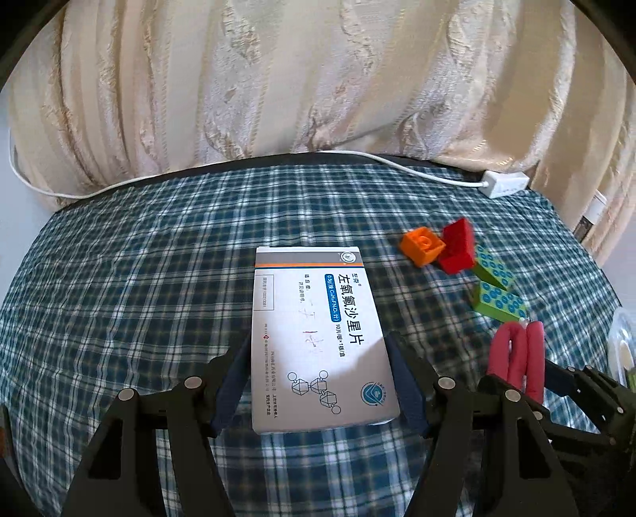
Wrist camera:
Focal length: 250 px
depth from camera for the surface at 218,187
31.8 cm
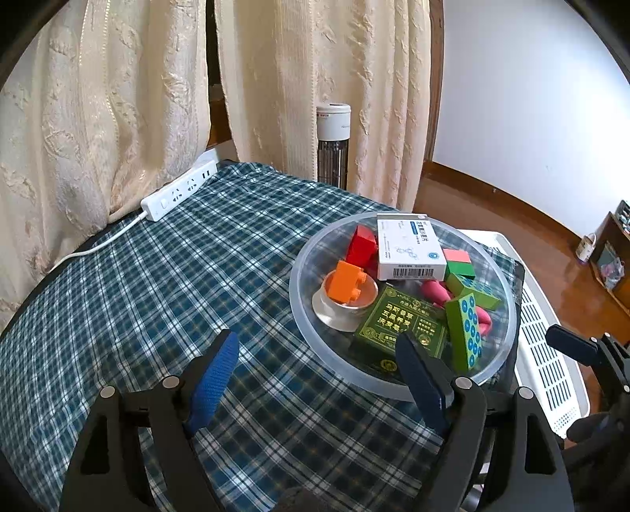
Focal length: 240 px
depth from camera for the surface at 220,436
14.2 cm
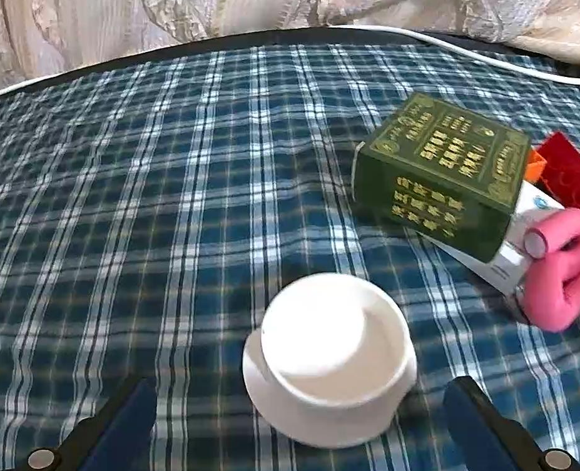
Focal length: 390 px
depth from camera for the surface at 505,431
7.0 cm
